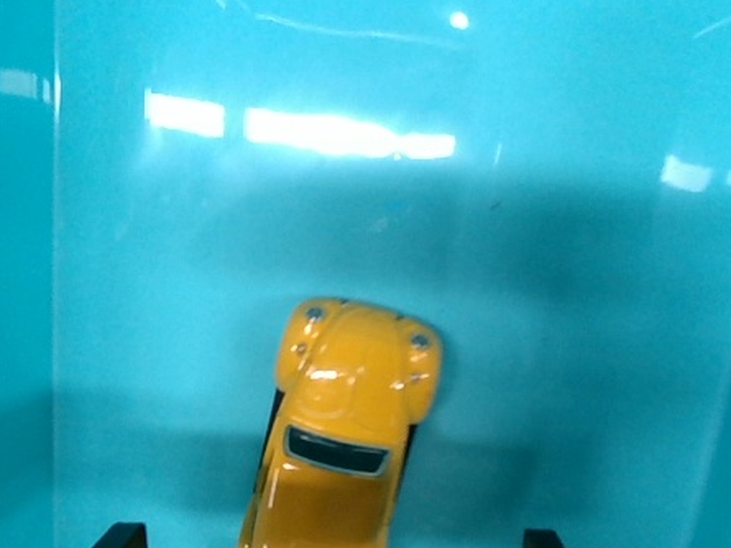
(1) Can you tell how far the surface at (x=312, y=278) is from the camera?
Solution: approx. 0.198 meters
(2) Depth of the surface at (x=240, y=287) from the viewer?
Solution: approx. 0.199 meters
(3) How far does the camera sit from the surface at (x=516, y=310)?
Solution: approx. 0.197 meters
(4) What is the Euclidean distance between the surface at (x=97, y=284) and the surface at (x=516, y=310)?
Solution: approx. 0.131 meters
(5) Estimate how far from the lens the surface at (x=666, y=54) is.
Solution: approx. 0.183 meters
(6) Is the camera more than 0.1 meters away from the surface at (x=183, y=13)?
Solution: yes
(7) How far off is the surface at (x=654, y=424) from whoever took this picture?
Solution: approx. 0.199 meters
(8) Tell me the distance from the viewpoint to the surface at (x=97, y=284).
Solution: approx. 0.201 meters
